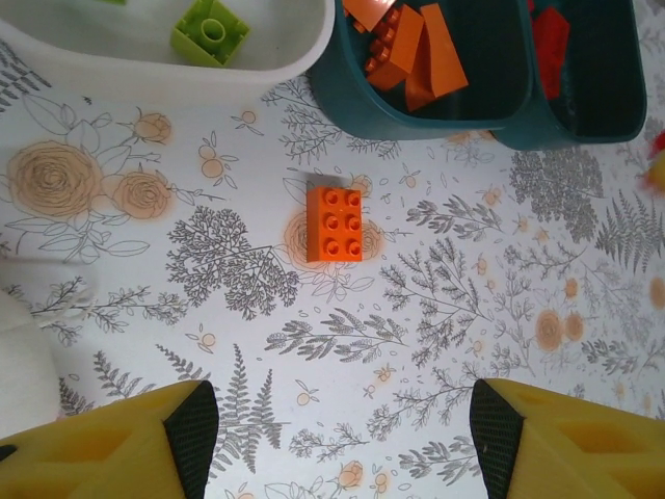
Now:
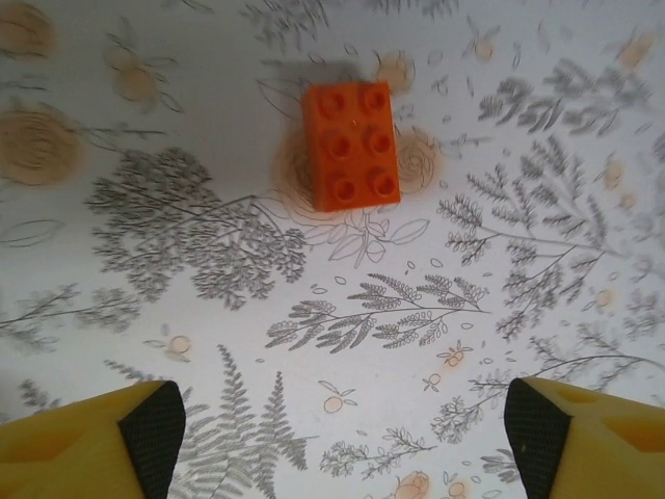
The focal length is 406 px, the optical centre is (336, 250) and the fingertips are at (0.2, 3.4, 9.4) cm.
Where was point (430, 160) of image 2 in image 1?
[377, 241]
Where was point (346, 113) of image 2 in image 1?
[337, 204]
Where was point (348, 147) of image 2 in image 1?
[337, 224]
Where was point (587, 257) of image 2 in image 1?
[467, 317]
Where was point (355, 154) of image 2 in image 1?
[340, 228]
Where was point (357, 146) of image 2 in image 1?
[342, 224]
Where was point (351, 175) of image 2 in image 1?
[337, 240]
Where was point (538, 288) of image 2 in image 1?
[438, 333]
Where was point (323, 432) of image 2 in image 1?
[294, 420]
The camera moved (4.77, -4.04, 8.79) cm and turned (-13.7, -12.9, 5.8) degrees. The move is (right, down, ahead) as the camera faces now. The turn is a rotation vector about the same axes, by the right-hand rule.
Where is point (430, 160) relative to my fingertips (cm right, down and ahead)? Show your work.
In image 1: (377, 241)
Lens distortion: small
Corrected for the turn = (377, 241) rotated by (13.7, 12.9, -5.8) degrees = (470, 129)
Shift in x = 470 - 430 = 40 px
Pixels from centre = 470 - 336 = 134 px
Depth = (focal length · move right - pixels from centre · move ahead) / shift = (406 · 4.77 - 134 · 8.79) / 40 = (1936.62 - 1177.86) / 40 = 758.76 / 40 = 19.0 cm
Right of the camera = (x - centre x) · depth / focal length = (430 - 336) · 19.0 / 406 = 4.4 cm
Down from the camera = (y - centre y) · depth / focal length = (160 - 250) · 19.0 / 406 = -4.2 cm
Offset = (right, down, depth) - fingertips = (4.4, -4.2, 19.0) - (0.2, 3.4, 9.4) = (4.2, -7.6, 9.6) cm
Would the fingertips close on that exact spot? no
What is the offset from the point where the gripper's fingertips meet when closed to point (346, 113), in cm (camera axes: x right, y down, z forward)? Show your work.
In image 1: (337, 204)
Lens distortion: small
Corrected for the turn = (337, 204) rotated by (13.7, 12.9, -5.8) degrees = (423, 93)
Shift in x = 423 - 346 = 77 px
Pixels from centre = 423 - 336 = 87 px
Depth = (focal length · move right - pixels from centre · move ahead) / shift = (406 · 4.77 - 87 · 8.79) / 77 = (1936.62 - 764.73) / 77 = 1171.89 / 77 = 15.2 cm
Right of the camera = (x - centre x) · depth / focal length = (346 - 336) · 15.2 / 406 = 0.4 cm
Down from the camera = (y - centre y) · depth / focal length = (113 - 250) · 15.2 / 406 = -5.1 cm
Offset = (right, down, depth) - fingertips = (0.4, -5.1, 15.2) - (0.2, 3.4, 9.4) = (0.2, -8.5, 5.8) cm
Would the fingertips close on that exact spot? no
